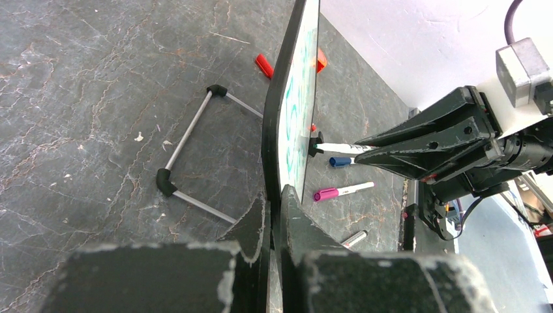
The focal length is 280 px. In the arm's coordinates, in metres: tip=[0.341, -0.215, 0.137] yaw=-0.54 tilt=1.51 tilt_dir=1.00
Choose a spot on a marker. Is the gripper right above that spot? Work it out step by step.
Marker: at (342, 148)
Going straight down, the gripper lands at: (195, 255)
Offset right in the image ≈ 0.116 m
Offset up in the image ≈ 0.113 m
Image right, in the arm's axes = (cos(yaw), sin(yaw)) = (cos(-0.54), sin(-0.54)) = (0.858, -0.514)
Image up, in the arm's axes = (-sin(yaw), cos(yaw)) = (0.514, 0.858)
Move = offset right × image right + offset up × image up = 0.116 × (0.858, -0.514) + 0.113 × (0.514, 0.858) = (0.158, 0.037) m
Goal = tip + move = (0.341, -0.215) + (0.158, 0.037) = (0.499, -0.178) m
Length of the move = √(0.158² + 0.037²) = 0.162 m
Lined up (within 0.02 m)? 0.162 ≥ 0.02, so no
